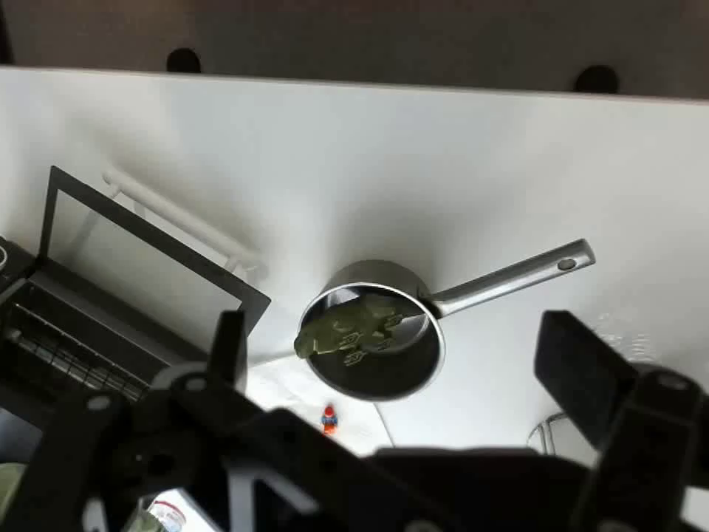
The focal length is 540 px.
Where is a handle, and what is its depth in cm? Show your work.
Position in the image: (570, 257)
Edge pixels: (434, 307), (591, 249)
Span in pixels = √((591 − 434)² + (307 − 249)²) = 167 px
Real span ≈ 14.8 cm
Depth = focal length × real span / span in pixels = 540 × 14.8 / 167 = 47.9 cm
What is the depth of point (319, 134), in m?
0.559
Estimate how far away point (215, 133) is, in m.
0.590
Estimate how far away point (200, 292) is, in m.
0.688
